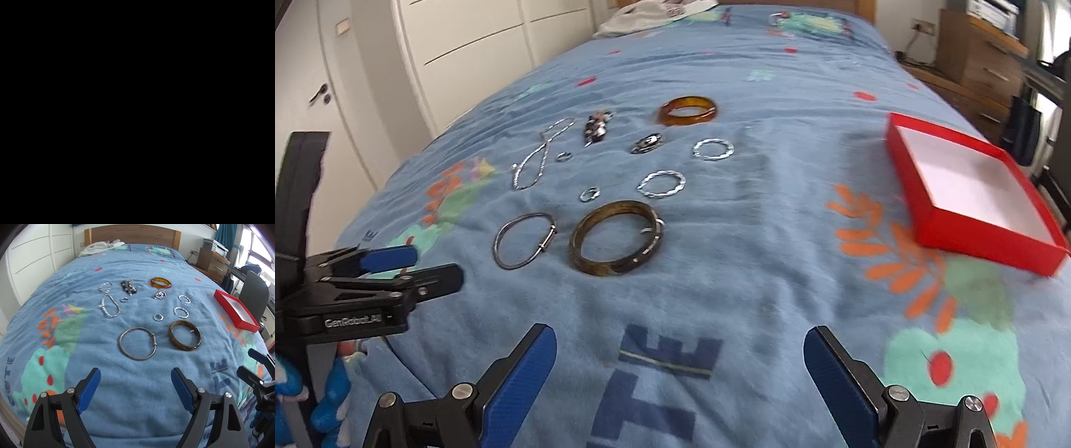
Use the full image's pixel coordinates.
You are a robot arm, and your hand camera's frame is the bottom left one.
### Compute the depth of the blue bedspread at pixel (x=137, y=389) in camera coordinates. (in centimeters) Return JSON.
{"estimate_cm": 14.2}

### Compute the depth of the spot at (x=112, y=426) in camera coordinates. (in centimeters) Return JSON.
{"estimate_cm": 11.0}

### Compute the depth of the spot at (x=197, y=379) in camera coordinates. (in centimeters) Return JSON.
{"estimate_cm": 15.3}

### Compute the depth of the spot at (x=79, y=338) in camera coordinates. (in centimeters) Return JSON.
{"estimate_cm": 18.9}

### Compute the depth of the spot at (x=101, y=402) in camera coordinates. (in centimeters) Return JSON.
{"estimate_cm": 12.8}

